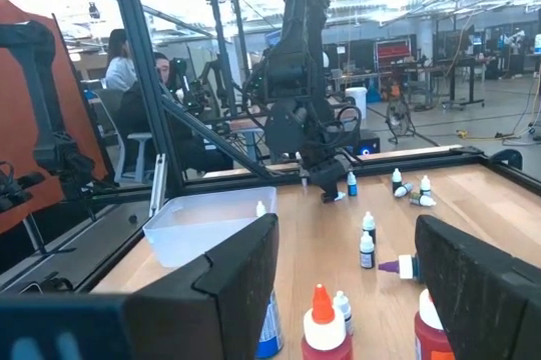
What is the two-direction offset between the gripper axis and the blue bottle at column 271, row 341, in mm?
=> 54 millimetres to the left; 191 millimetres down
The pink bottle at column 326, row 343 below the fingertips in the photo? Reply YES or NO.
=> YES
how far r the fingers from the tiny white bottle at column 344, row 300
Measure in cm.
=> 22.0 centimetres
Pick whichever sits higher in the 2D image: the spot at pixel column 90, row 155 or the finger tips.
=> the spot at pixel column 90, row 155
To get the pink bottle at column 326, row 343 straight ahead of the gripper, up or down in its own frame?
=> down
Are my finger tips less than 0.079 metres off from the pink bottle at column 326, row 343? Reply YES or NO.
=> NO
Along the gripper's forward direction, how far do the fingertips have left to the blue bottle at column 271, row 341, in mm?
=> 130 millimetres
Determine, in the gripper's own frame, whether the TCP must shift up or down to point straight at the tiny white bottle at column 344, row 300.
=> down
